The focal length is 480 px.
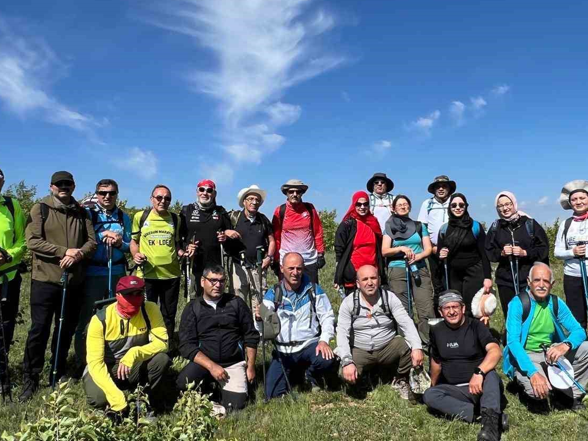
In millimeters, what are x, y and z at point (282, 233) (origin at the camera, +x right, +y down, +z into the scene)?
(-174, 222, 8404)

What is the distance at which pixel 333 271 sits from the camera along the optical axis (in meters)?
16.0

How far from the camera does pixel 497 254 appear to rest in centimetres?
758

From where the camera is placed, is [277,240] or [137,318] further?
[277,240]

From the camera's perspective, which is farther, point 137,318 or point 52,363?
point 52,363

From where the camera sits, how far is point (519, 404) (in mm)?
6187

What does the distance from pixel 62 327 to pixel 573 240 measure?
300 inches

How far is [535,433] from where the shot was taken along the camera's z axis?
5.44m

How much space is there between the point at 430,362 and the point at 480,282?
170 cm

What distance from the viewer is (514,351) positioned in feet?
19.8

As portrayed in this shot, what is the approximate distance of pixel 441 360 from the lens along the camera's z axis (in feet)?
20.4

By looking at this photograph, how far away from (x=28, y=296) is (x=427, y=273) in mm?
10951

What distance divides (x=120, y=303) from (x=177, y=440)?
10.3 feet

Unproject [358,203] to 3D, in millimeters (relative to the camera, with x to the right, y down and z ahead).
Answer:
(1123, -291, 8182)

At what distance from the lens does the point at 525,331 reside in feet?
20.2

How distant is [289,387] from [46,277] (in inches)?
145

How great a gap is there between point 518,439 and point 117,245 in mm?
6079

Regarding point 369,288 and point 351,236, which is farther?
point 351,236

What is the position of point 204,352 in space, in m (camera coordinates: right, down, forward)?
(-1.19, 1.79, 6.70)

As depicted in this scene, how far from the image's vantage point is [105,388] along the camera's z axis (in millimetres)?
5717

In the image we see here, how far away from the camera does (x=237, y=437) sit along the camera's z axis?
5592 mm
